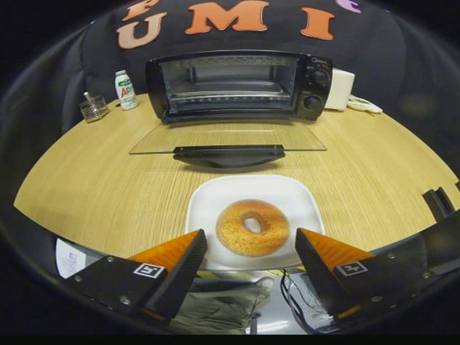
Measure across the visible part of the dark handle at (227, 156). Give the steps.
Actual size: about 15.3 cm
Edge pixels: (173, 157), (284, 156)
Apparent size = sqrt((284 - 173)^2 + (157 - 156)^2) = 111 px
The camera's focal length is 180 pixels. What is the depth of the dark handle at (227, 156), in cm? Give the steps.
Distance from the camera = focal length * actual size / apparent size = 180 * 15.3 / 111 = 24.8 cm
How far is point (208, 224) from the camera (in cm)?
19.3
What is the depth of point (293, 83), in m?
0.31
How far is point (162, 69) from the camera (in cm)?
28.1
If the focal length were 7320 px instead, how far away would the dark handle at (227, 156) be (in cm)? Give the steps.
Distance from the camera = focal length * actual size / apparent size = 7320 * 15.3 / 111 = 1009.0 cm
